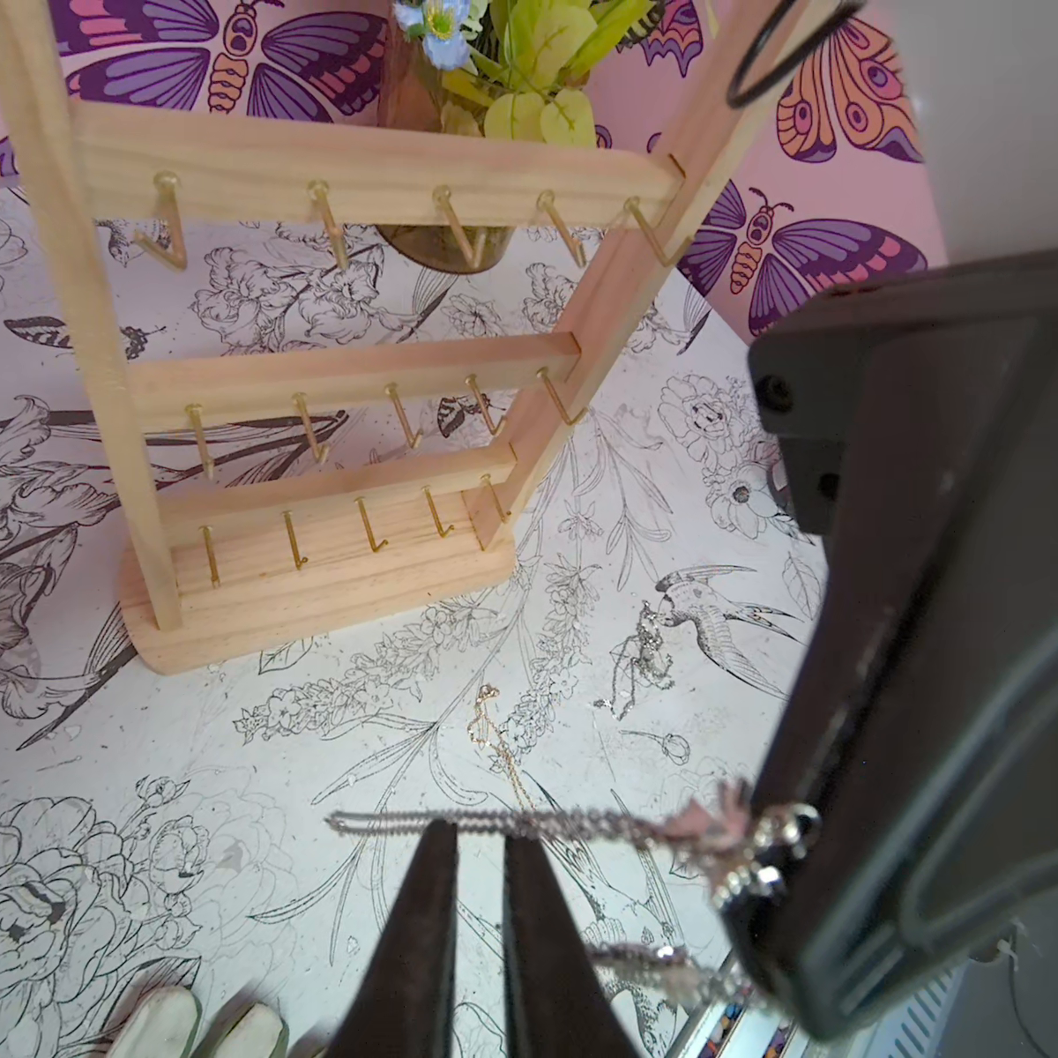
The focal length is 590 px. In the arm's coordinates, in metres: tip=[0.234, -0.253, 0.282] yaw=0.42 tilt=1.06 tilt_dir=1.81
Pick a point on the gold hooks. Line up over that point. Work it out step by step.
Gold hooks: pixel (321, 198)
Going straight down, the gripper lands at: (324, 897)
Offset right in the image ≈ -0.048 m
Offset up in the image ≈ 0.158 m
Image right, in the arm's axes = (cos(yaw), sin(yaw)) = (cos(0.42), sin(0.42)) = (0.913, 0.408)
Image up, in the arm's axes = (-sin(yaw), cos(yaw)) = (-0.408, 0.913)
Move = offset right × image right + offset up × image up = -0.048 × (0.913, 0.408) + 0.158 × (-0.408, 0.913) = (-0.108, 0.125) m
New position = tip + move = (0.234, -0.253) + (-0.108, 0.125) = (0.126, -0.128) m
Distance to move = √((-0.108)² + 0.125²) = 0.165 m
Lined up before moving (within 0.02 m)? 0.165 ≥ 0.02, so no
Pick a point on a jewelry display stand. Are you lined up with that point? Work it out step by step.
Jewelry display stand: pixel (344, 372)
Going straight down, the gripper lands at: (324, 897)
Offset right in the image ≈ -0.034 m, ignoring height (the point only appears right of the landing spot because of the viewpoint)
Offset up in the image ≈ 0.172 m
Image right, in the arm's axes = (cos(yaw), sin(yaw)) = (cos(0.42), sin(0.42)) = (0.913, 0.408)
Image up, in the arm's axes = (-sin(yaw), cos(yaw)) = (-0.408, 0.913)
Move = offset right × image right + offset up × image up = -0.034 × (0.913, 0.408) + 0.172 × (-0.408, 0.913) = (-0.101, 0.143) m
New position = tip + move = (0.234, -0.253) + (-0.101, 0.143) = (0.133, -0.110) m
Distance to move = √((-0.101)² + 0.143²) = 0.175 m
Lined up (within 0.02 m)? 0.175 ≥ 0.02, so no
